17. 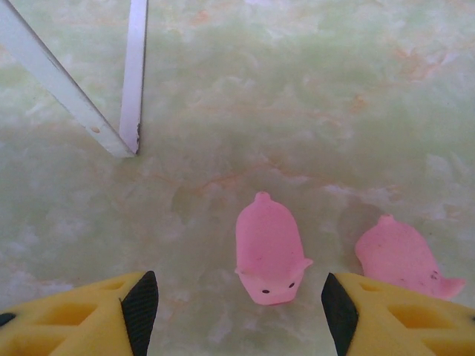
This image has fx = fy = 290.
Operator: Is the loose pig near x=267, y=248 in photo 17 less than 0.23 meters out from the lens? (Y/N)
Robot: Y.
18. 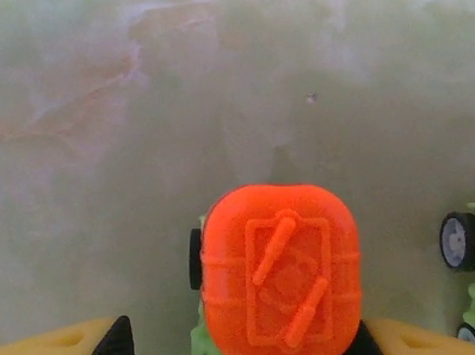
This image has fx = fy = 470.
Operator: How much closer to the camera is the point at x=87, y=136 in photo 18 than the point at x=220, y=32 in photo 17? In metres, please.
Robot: 0.089 meters.
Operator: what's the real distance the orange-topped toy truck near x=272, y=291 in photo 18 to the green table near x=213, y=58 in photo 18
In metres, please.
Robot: 0.061 meters.
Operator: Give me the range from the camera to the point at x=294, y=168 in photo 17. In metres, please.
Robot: 0.163 meters.
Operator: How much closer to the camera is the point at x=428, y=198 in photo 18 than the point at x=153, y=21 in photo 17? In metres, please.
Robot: 0.093 meters.
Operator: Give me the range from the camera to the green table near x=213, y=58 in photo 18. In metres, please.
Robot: 0.110 meters.
